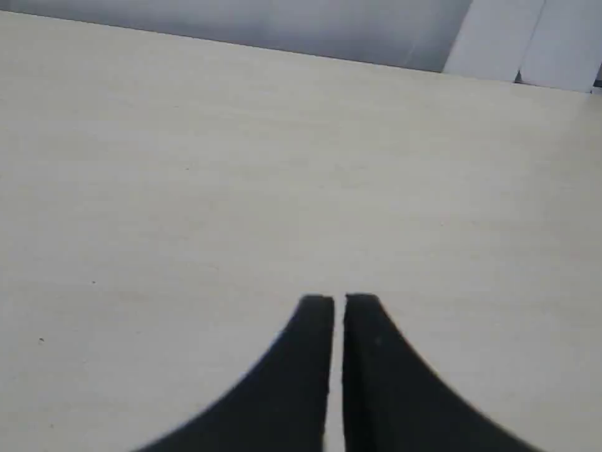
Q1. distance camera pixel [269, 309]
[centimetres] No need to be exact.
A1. It's about 35 centimetres away.

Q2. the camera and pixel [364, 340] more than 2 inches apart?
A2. yes

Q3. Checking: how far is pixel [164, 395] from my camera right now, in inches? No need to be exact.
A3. It's about 11 inches away.

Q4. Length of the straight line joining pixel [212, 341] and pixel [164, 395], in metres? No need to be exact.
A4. Approximately 0.04 metres.

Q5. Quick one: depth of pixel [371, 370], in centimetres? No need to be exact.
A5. Its depth is about 8 centimetres.

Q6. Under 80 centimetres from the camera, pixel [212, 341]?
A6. yes

